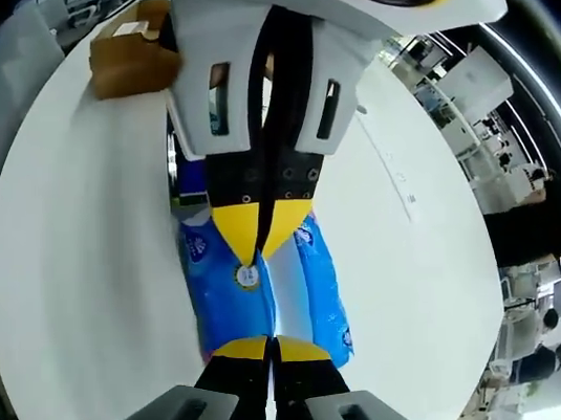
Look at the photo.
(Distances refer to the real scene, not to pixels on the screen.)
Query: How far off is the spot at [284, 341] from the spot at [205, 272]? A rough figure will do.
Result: Roughly 7 cm.
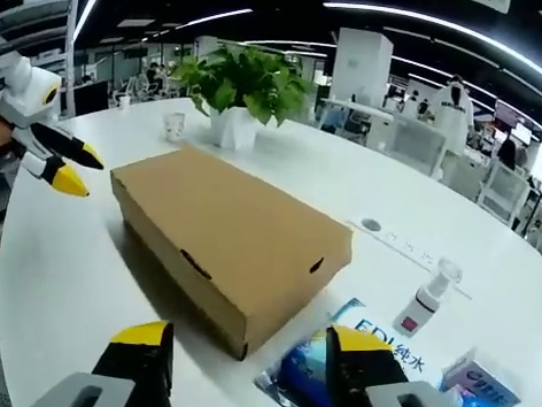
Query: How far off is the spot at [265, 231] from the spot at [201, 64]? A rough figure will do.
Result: Roughly 57 cm.
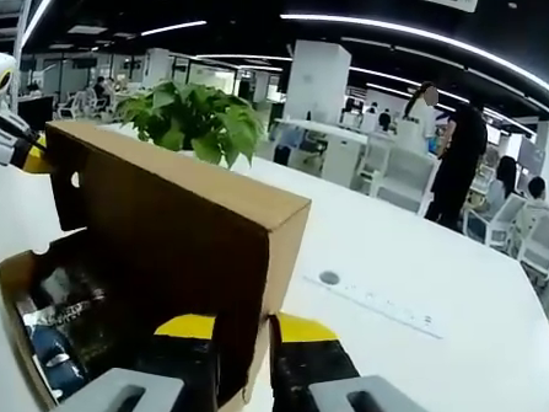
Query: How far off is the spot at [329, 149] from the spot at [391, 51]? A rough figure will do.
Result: Roughly 341 cm.
